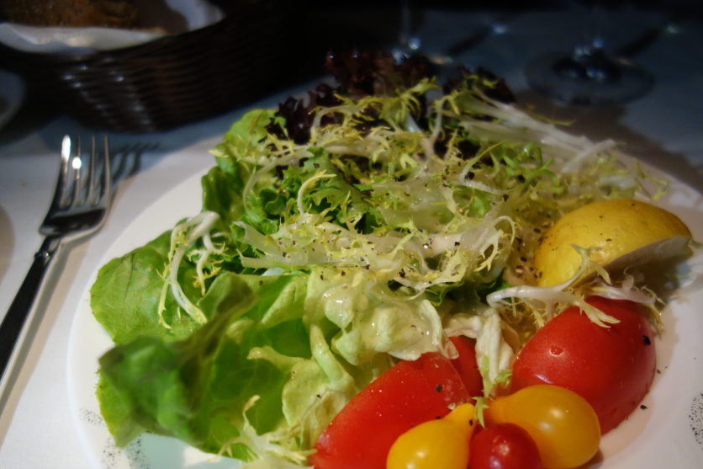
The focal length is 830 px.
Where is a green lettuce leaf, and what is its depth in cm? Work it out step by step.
Pixel: (209, 367)
Edges: (109, 429), (301, 312)
Size in the image = sqrt((301 - 109)**2 + (429 - 312)**2) = 225 px
Physical size ~ 7.3 cm
Distance from the camera = focal length * physical size / size in the image = 830 * 7.3 / 225 = 26.9 cm
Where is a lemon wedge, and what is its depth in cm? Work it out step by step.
Pixel: (608, 239)
Edges: (534, 254), (684, 223)
Size in the image = sqrt((684 - 534)**2 + (254 - 223)**2) = 153 px
Physical size ~ 5.9 cm
Distance from the camera = focal length * physical size / size in the image = 830 * 5.9 / 153 = 32.0 cm
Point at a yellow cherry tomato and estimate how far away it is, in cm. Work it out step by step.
Pixel: (552, 423)
Edges: (499, 397), (597, 449)
Size in the image = sqrt((597 - 499)**2 + (449 - 397)**2) = 111 px
Physical size ~ 3.5 cm
Distance from the camera = focal length * physical size / size in the image = 830 * 3.5 / 111 = 26.2 cm
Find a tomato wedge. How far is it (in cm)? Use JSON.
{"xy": [384, 420], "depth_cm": 27.6}
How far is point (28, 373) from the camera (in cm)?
33.5
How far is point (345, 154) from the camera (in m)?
0.348
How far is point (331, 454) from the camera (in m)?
0.267
